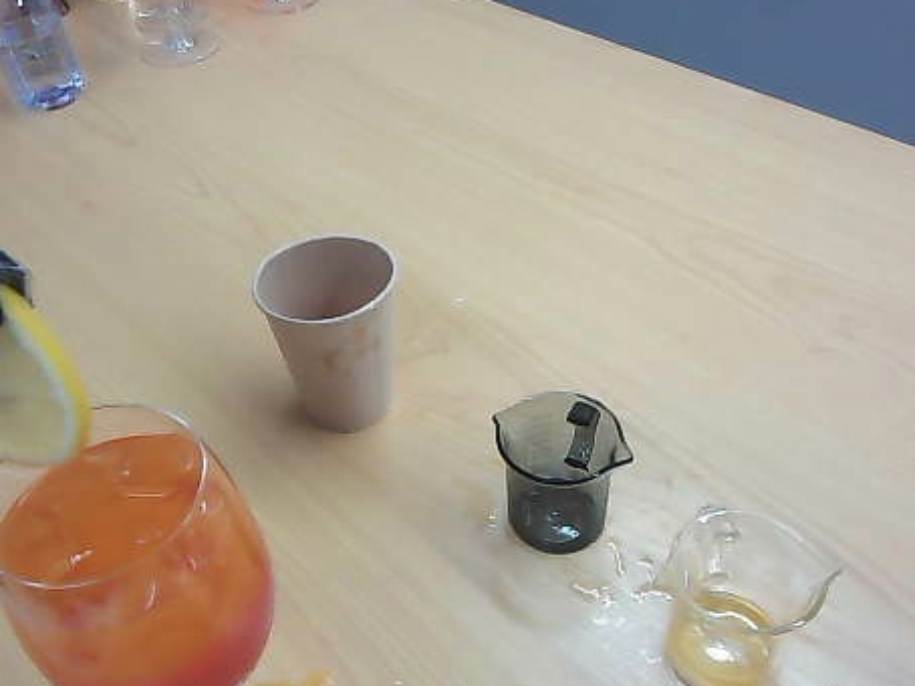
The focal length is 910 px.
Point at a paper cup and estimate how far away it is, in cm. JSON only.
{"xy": [331, 331], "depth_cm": 46.2}
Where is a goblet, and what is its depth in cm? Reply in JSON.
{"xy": [136, 569], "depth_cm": 24.4}
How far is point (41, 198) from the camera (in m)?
0.73
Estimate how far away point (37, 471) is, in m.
0.27
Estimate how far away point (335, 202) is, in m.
0.69
